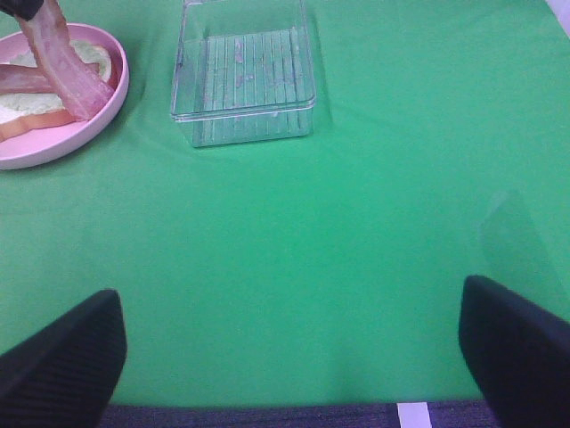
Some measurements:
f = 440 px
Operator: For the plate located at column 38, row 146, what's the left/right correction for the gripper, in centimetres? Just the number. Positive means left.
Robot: 24
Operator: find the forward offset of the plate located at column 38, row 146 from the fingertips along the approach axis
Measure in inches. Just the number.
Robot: 13
